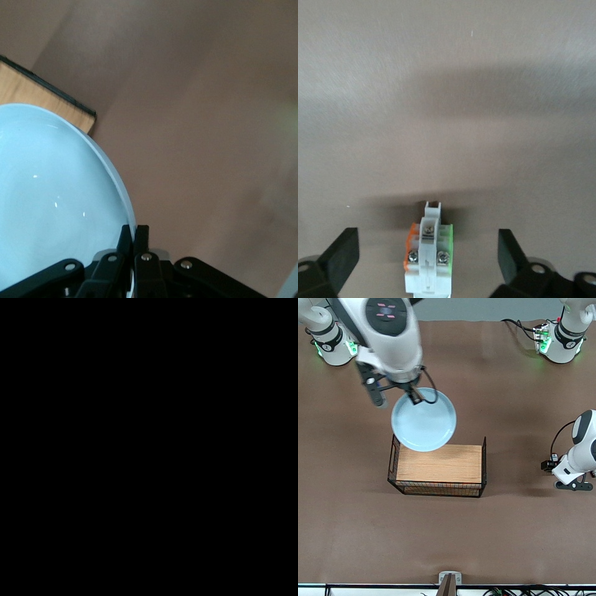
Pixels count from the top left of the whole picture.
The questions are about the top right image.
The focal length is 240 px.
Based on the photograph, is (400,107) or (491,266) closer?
(400,107)

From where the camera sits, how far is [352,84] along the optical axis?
0.513 feet

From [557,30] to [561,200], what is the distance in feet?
0.382

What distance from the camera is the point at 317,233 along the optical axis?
0.603 feet

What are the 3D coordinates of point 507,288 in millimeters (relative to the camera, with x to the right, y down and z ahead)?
(22, 50, 86)

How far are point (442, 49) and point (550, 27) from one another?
0.068 meters

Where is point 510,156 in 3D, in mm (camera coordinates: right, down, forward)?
(45, 5, 170)

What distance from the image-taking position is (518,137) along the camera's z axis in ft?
0.545

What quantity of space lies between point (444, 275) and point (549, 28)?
167mm

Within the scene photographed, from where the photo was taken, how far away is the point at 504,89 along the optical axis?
0.158 metres

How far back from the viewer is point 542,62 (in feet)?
0.506

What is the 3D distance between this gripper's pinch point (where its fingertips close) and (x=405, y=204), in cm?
3.3

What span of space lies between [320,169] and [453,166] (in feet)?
0.314

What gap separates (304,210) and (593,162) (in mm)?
216

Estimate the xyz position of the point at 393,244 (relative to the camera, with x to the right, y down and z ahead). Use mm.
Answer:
(-42, 75, 187)

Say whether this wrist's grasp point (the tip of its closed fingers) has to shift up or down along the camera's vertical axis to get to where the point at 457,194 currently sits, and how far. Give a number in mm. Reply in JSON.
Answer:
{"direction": "up", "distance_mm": 31}

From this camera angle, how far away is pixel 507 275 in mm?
127

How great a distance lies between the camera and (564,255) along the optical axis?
190mm

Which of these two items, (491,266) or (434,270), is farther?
(491,266)

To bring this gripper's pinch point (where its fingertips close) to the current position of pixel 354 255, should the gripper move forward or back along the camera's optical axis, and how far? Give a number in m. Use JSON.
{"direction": "back", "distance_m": 0.020}

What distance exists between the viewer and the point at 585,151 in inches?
6.66

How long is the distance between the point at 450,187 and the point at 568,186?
0.086m

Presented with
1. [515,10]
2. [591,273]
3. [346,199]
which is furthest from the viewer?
[346,199]

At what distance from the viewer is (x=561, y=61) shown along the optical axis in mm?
154

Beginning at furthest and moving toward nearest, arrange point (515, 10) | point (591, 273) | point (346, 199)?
point (346, 199) → point (515, 10) → point (591, 273)

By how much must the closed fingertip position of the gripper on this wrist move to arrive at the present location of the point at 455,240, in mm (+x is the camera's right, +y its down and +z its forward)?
(20, 7, 23)

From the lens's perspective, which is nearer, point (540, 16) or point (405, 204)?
point (540, 16)
